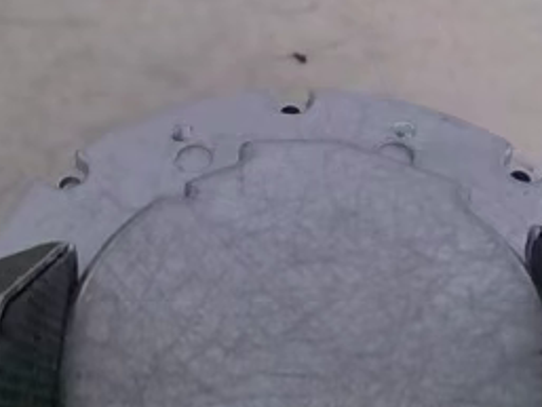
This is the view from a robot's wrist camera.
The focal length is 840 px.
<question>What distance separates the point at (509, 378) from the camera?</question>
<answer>0.092m.</answer>
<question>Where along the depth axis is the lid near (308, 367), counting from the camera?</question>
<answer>0.092m.</answer>
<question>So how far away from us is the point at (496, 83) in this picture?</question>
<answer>0.151m.</answer>
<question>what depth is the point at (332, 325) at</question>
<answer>0.095m.</answer>
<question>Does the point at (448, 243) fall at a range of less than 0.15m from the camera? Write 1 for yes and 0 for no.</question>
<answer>1</answer>
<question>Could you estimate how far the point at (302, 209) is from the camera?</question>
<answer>0.105m.</answer>
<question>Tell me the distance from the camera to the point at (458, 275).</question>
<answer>0.100m.</answer>
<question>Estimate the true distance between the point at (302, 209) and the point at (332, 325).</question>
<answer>0.017m.</answer>
